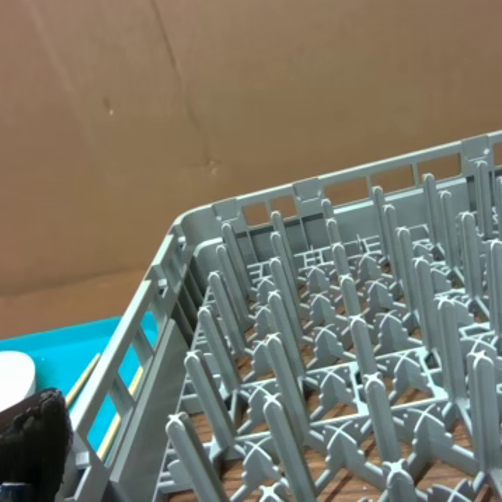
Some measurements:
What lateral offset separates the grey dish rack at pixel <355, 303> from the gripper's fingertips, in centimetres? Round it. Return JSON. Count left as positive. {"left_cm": -6}
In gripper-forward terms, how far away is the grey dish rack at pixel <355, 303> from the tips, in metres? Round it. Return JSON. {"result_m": 0.26}
